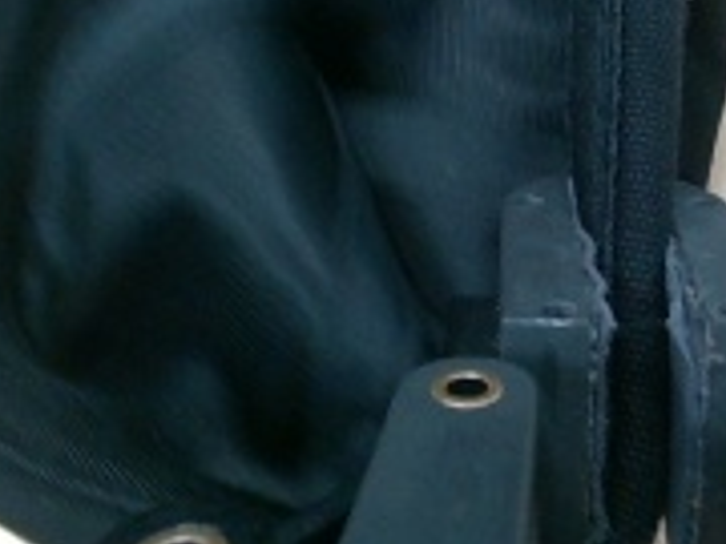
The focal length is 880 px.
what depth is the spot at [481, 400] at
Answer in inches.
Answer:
The depth is 3 inches.
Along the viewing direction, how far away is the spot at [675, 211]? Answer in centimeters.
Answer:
10 centimeters.
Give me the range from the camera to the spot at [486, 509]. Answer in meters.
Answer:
0.06 meters from the camera.
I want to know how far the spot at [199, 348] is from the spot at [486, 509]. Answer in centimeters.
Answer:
Straight line: 9 centimeters.
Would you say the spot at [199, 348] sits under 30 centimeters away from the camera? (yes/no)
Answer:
Yes.
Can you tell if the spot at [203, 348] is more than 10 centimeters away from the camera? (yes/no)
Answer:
Yes.
